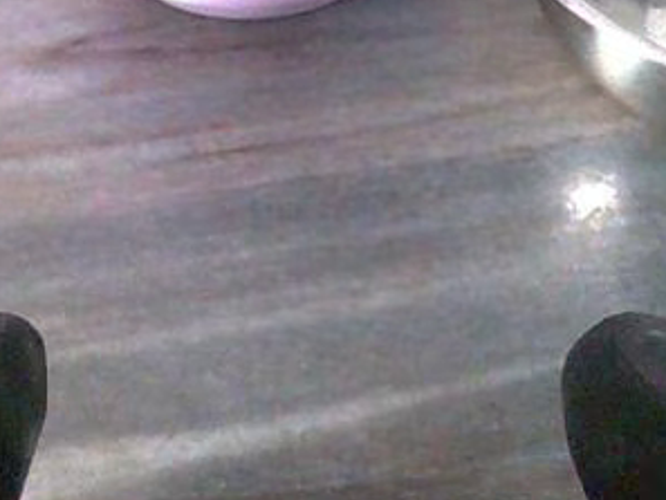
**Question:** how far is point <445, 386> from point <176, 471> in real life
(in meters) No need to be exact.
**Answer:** Approximately 0.05 m.

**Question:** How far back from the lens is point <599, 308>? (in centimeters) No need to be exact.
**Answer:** I'd estimate 16 cm.

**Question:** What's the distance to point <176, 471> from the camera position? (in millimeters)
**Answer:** Maybe 136 mm.

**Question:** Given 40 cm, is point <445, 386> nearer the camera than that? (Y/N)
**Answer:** Y

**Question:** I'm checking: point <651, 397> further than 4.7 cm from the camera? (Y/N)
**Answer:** Y

